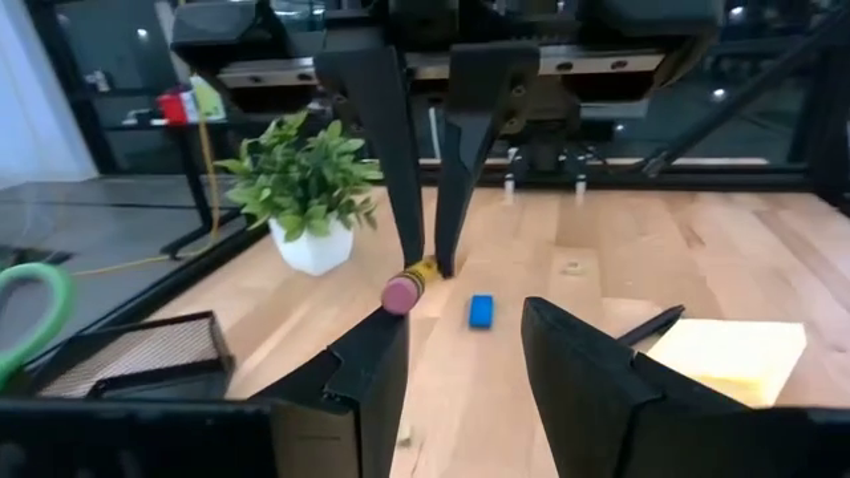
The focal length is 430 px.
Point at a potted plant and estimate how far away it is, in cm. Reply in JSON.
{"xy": [302, 186], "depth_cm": 44.1}
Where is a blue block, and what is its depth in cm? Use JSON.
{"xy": [482, 300], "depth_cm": 39.5}
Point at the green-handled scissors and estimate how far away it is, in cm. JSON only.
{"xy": [48, 274], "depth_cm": 21.4}
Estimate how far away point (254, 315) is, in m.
0.42
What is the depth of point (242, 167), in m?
0.44
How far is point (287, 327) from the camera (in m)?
0.40
